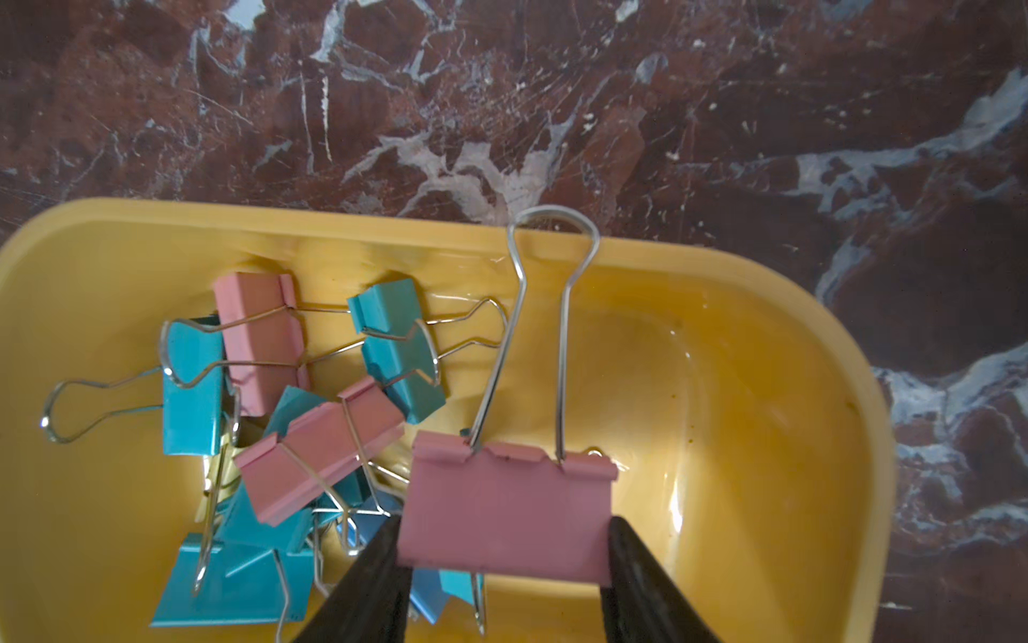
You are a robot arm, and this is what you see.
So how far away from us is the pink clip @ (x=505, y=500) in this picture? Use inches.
3.4

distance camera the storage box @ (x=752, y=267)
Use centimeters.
7.8

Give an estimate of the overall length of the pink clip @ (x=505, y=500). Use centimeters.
4.9

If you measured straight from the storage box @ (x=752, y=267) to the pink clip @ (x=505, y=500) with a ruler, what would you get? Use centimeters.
7.4

